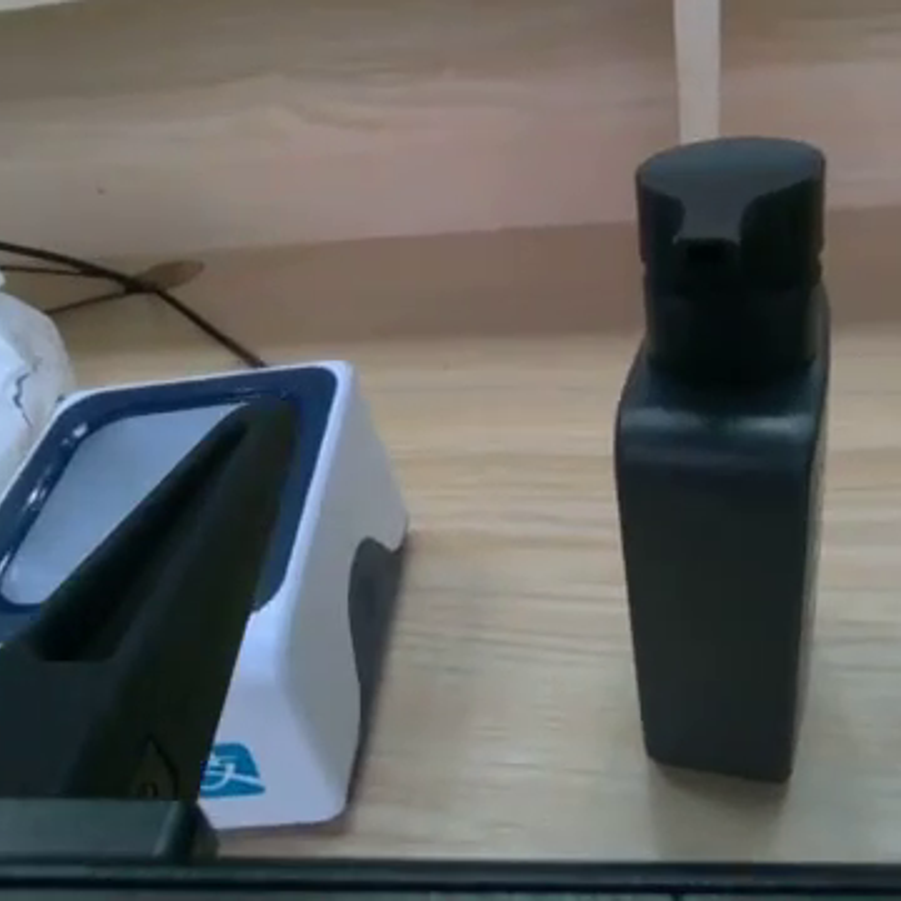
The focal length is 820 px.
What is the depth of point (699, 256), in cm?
12.2
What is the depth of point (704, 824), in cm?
18.7
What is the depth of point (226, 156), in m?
0.49
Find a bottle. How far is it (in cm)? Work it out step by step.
Position in the image: (722, 551)
Edge pixels: (613, 449), (823, 464)
Size in the image = √((823 - 613)² + (464 - 449)²) = 211 px
Physical size ≈ 3.4 cm
Depth = focal length × physical size / size in the image = 820 × 3.4 / 211 = 13.2 cm
